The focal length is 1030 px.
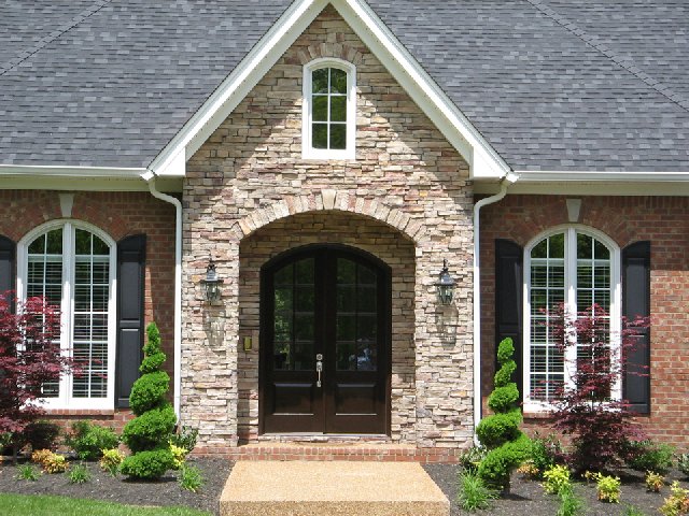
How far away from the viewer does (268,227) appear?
1441 cm

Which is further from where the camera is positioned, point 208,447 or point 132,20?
point 132,20

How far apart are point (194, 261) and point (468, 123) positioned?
157 inches

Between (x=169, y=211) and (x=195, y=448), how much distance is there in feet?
10.8

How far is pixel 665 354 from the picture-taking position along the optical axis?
14359 mm

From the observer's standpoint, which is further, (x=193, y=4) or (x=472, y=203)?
(x=193, y=4)

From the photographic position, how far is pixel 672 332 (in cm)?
1437

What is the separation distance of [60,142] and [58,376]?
3.23 m

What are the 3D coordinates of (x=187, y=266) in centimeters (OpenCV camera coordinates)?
(-205, 11, 1348)

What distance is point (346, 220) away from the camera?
14484mm

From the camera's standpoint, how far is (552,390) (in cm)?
1445

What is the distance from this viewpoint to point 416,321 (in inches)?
537

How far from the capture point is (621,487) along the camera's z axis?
12367 mm

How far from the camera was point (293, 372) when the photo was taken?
14539 mm

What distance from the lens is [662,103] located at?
1528cm

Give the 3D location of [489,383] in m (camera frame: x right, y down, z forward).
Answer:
(2.01, 1.74, 14.30)

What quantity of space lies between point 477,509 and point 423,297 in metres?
3.48

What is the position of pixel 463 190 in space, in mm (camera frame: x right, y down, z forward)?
(1580, -893, 13680)

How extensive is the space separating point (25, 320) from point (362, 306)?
4580mm

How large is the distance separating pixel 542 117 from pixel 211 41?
5.24 meters
